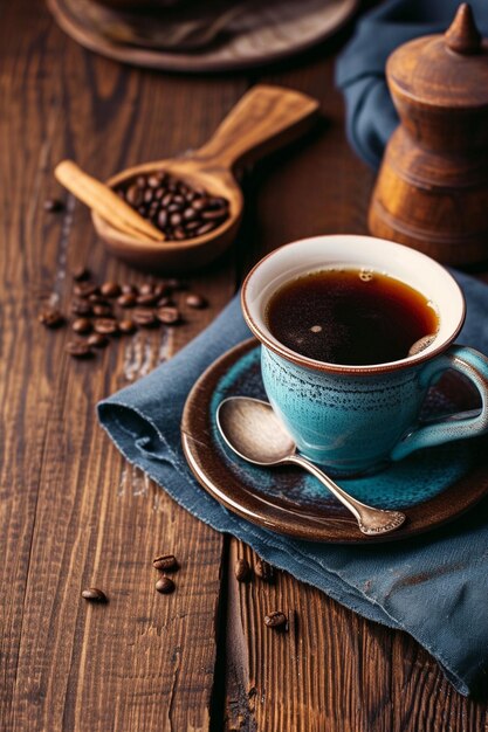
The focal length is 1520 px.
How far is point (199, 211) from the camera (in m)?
0.789
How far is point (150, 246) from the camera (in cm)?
77.0
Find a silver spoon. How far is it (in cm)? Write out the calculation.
Pixel: (280, 450)
Edges: (219, 406), (392, 530)
Apparent span = sqrt((392 - 219)**2 + (530 - 406)**2) = 213 px
Actual span ~ 9.3 cm
Depth = focal length * actual span / apparent span = 1520 * 9.3 / 213 = 66.4 cm
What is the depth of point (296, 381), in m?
0.628
